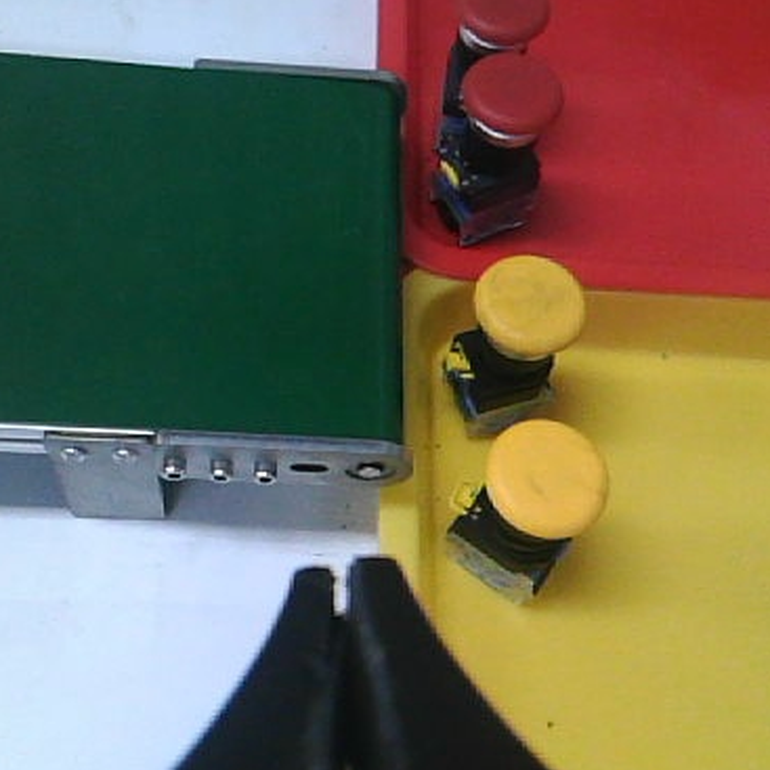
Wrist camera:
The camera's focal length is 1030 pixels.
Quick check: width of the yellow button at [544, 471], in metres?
Measured across, the yellow button at [544, 471] comes to 0.036 metres.
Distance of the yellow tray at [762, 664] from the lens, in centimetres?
The yellow tray at [762, 664] appears at a camera distance of 36.3 centimetres.
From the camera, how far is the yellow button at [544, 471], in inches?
The yellow button at [544, 471] sits 12.2 inches from the camera.
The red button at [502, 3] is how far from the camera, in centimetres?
The red button at [502, 3] appears at a camera distance of 40.3 centimetres.
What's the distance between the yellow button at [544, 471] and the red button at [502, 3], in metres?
The segment joining the yellow button at [544, 471] and the red button at [502, 3] has a length of 0.195 metres.
